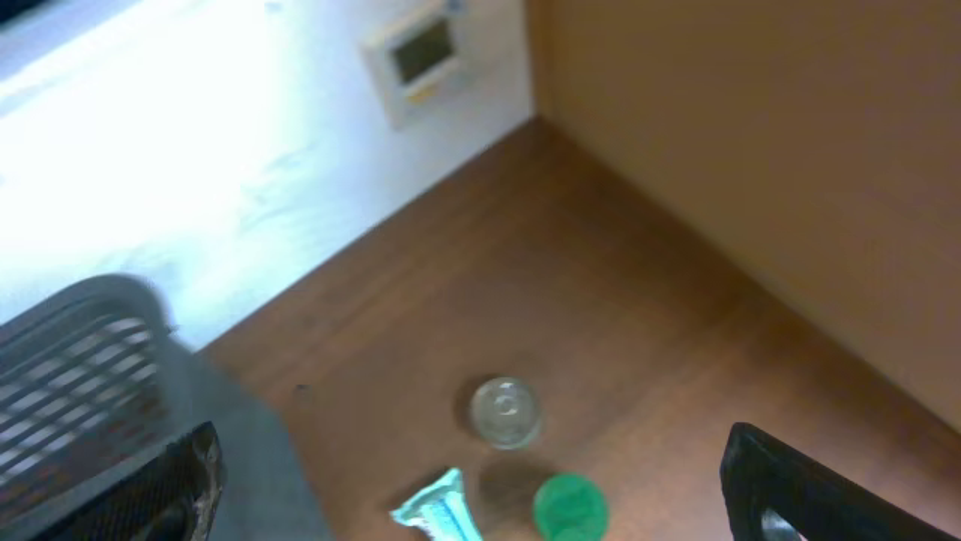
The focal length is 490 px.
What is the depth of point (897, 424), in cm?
50.0
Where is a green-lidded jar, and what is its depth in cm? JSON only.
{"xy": [572, 513], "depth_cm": 43.4}
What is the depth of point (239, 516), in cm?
34.0
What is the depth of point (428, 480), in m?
0.544
